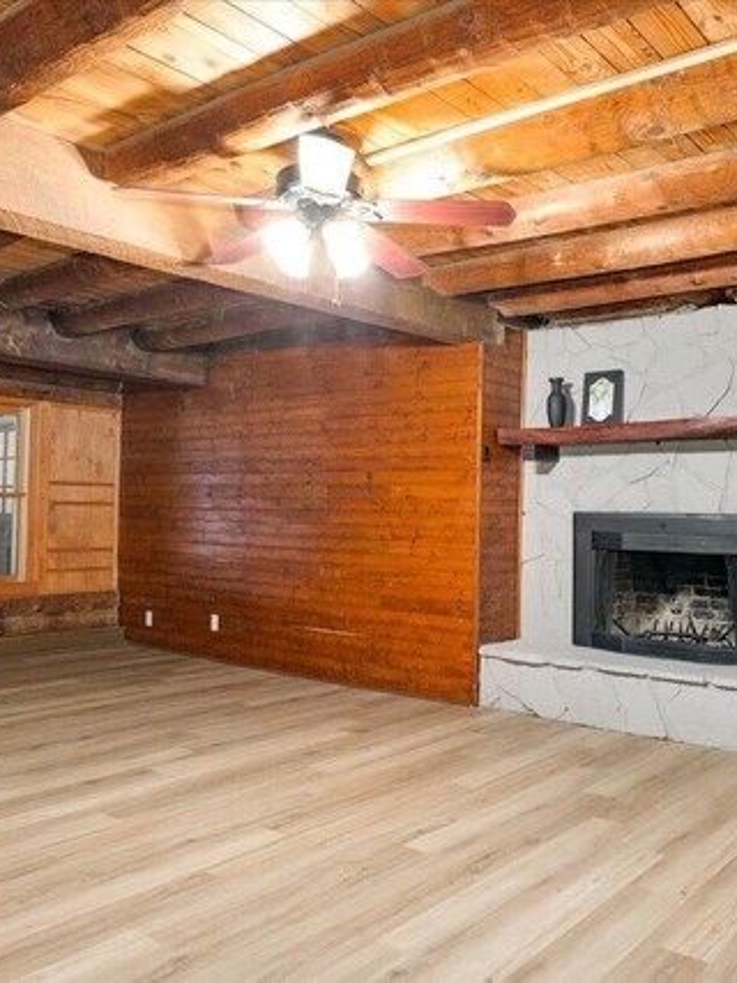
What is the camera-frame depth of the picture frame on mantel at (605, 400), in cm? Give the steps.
Opposite edges: (602, 370), (602, 424)
Actual size across the view ~ 35.2 cm
Size in pixels = 424 - 370 = 54 px
Focal length ~ 870 px
Distance = focal length * actual size / size in pixels = 870 * 35.2 / 54 = 567.1 cm
